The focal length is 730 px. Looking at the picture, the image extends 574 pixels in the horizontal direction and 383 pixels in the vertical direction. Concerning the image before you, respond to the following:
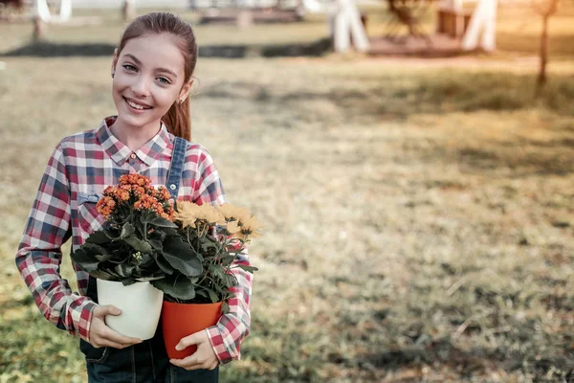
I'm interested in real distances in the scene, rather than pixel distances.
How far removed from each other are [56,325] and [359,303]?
7.89ft

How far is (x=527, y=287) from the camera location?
3988 mm

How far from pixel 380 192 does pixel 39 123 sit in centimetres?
416

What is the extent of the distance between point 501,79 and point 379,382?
8519 mm

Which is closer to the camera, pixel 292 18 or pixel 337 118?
pixel 337 118

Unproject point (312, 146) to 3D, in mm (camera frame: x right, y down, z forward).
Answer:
(257, -460, 7418)

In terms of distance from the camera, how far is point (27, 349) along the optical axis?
9.90 feet

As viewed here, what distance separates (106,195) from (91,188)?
0.23 m

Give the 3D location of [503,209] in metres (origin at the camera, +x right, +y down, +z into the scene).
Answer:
(1.58, 0.13, 5.35)

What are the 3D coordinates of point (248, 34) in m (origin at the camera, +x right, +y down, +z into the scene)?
(-1.02, -4.13, 19.33)

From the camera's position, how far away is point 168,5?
32156 mm

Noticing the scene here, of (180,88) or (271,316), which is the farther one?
(271,316)

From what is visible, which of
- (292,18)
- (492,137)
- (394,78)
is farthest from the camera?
(292,18)

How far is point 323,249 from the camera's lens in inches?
181

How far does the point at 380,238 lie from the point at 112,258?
11.2ft

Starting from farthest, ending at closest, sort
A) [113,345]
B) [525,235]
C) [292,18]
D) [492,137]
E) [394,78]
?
1. [292,18]
2. [394,78]
3. [492,137]
4. [525,235]
5. [113,345]

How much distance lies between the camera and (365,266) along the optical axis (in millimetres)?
4328

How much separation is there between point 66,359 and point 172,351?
159cm

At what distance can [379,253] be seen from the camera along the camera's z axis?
4.51 meters

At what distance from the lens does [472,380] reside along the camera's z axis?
3141mm

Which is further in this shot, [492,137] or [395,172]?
[492,137]

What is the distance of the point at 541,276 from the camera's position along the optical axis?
4145 mm

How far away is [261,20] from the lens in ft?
78.1
